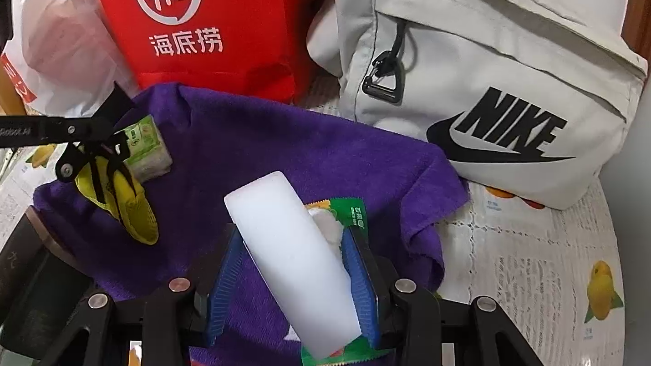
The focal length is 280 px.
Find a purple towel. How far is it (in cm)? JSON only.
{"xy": [224, 141], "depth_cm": 28.2}
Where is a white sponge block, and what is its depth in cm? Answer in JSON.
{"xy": [308, 281], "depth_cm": 9.9}
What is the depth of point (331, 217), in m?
0.176
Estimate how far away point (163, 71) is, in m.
0.302
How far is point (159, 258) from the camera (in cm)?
20.1
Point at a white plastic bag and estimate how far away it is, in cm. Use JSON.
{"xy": [63, 61], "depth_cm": 25.2}
